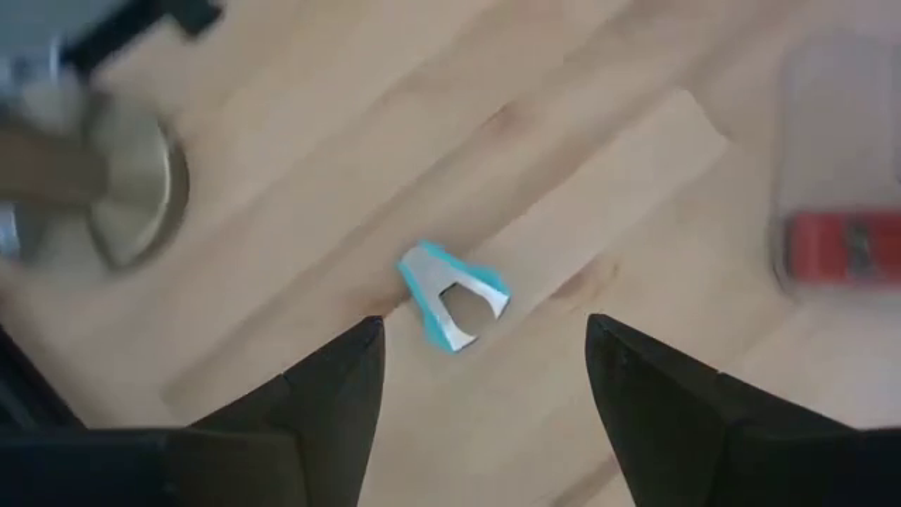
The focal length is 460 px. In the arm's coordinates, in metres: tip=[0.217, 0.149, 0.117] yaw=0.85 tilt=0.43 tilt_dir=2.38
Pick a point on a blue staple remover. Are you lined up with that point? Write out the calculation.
Blue staple remover: at (435, 275)
Where the gripper would land: (462, 309)
Gap right in the image ≈ -0.014 m
Gap up in the image ≈ 0.017 m
Image right, in the arm's axes = (cos(yaw), sin(yaw)) = (cos(0.85), sin(0.85)) = (0.660, 0.751)
Image up, in the arm's axes = (-sin(yaw), cos(yaw)) = (-0.751, 0.660)
Move = gap right × image right + gap up × image up = -0.014 × (0.660, 0.751) + 0.017 × (-0.751, 0.660) = (-0.022, 0.001) m
New position = tip + move = (0.217, 0.149) + (-0.022, 0.001) = (0.195, 0.150) m
Length of the move = √((-0.022)² + 0.001²) = 0.022 m
Lined up (within 0.02 m)? 0.022 ≥ 0.02, so no
